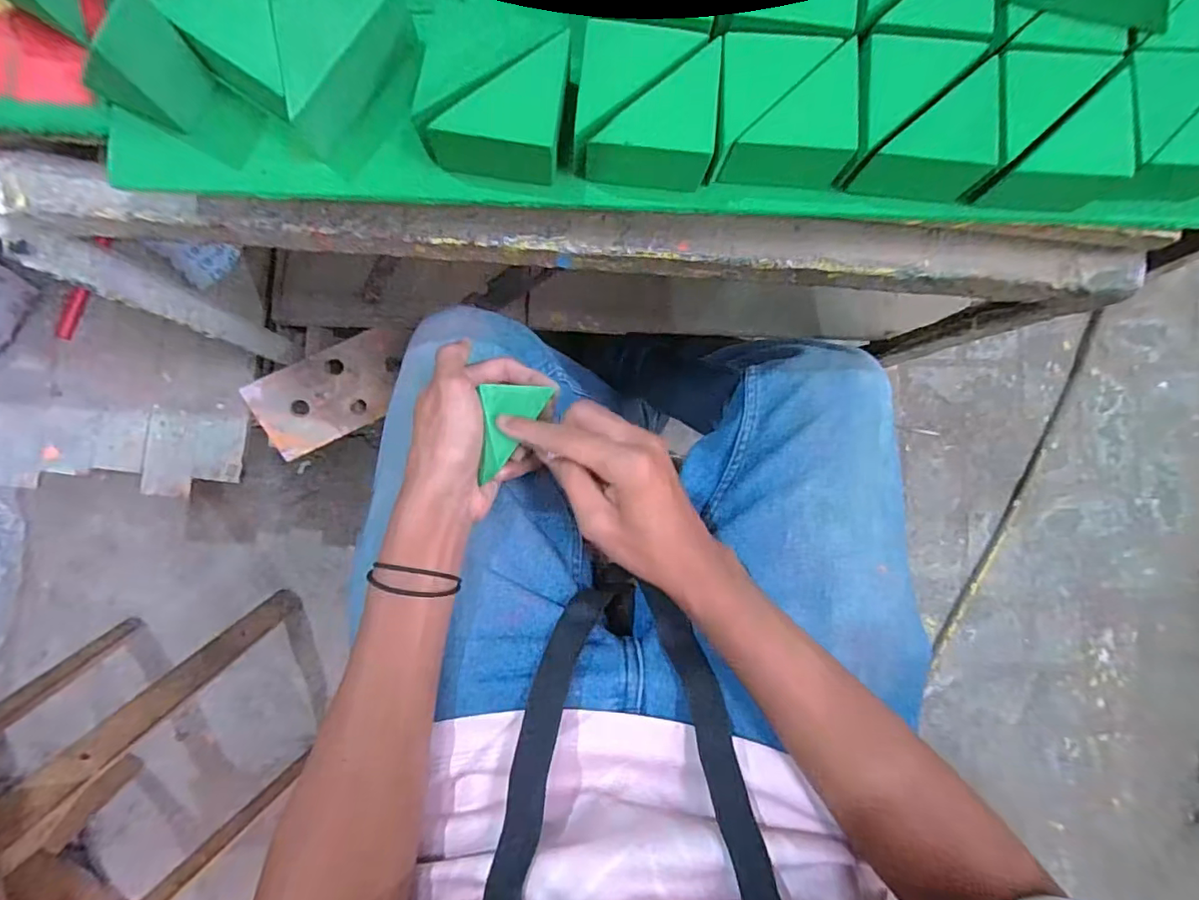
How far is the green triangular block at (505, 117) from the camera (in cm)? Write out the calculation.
Edges: (547, 41), (547, 185)
Physical size ≈ 6.7 cm
Size in pixels = 185 − 41 = 144 px
Focal length ≈ 540 px
Depth = focal length × physical size ÷ size in pixels = 540 × 6.7 ÷ 144 = 25.1 cm
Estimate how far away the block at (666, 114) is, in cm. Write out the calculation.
Edges: (694, 55), (694, 190)
Physical size ≈ 6.3 cm
Size in pixels = 190 − 55 = 135 px
Depth = focal length × physical size ÷ size in pixels = 540 × 6.3 ÷ 135 = 25.2 cm
